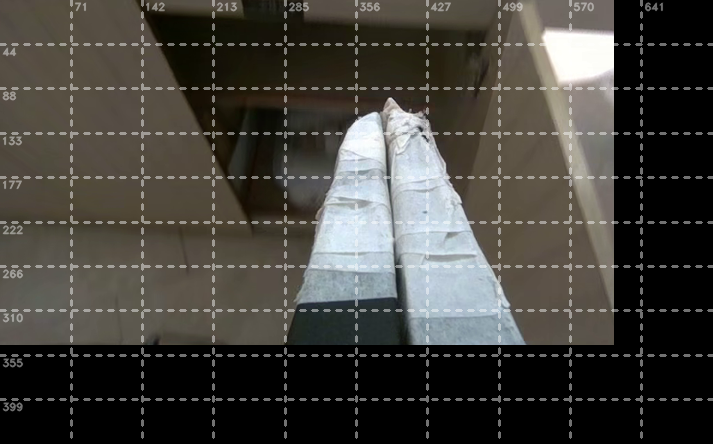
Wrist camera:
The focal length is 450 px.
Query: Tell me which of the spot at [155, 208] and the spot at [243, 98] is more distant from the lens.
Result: spot at [155, 208]
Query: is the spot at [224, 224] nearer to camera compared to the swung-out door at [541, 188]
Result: No.
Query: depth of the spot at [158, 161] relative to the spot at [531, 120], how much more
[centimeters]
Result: 47.5
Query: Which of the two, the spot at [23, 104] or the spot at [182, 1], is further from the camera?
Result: spot at [23, 104]
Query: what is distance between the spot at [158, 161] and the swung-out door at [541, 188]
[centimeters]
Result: 67.3
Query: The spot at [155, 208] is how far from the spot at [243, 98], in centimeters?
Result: 41.3
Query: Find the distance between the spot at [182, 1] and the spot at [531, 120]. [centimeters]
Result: 37.6
